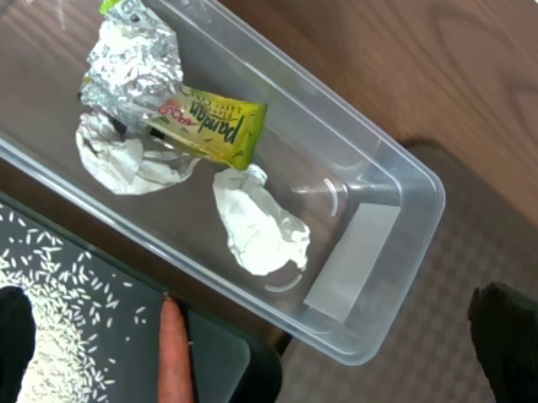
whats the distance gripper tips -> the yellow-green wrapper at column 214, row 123 It measures 23.3 cm.
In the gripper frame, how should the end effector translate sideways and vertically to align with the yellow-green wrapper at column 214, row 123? Go 2.3 cm to the left and 5.7 cm down.
